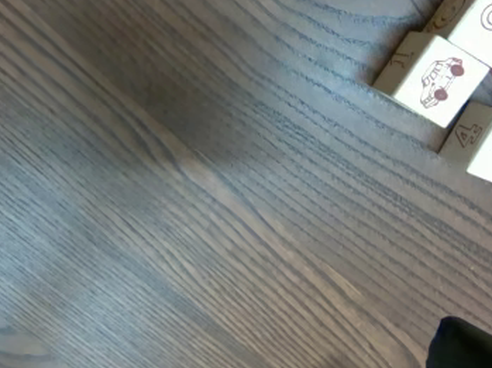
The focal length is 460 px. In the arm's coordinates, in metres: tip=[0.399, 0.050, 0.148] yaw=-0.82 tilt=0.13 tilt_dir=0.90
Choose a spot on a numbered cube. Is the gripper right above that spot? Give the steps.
Numbered cube: at (491, 14)
Where the gripper would land: (191, 149)
Error right in the image ≈ 0.122 m
Error up in the image ≈ 0.068 m
Image right, in the arm's axes = (cos(yaw), sin(yaw)) = (cos(-0.82), sin(-0.82)) = (0.682, -0.731)
Image up, in the arm's axes = (-sin(yaw), cos(yaw)) = (0.731, 0.682)
Move = error right × image right + error up × image up = 0.122 × (0.682, -0.731) + 0.068 × (0.731, 0.682) = (0.133, -0.043) m
New position = tip + move = (0.399, 0.050) + (0.133, -0.043) = (0.532, 0.007) m
Length of the move = √(0.133² + (-0.043)²) = 0.140 m
Lined up (within 0.02 m)? 0.140 ≥ 0.02, so no
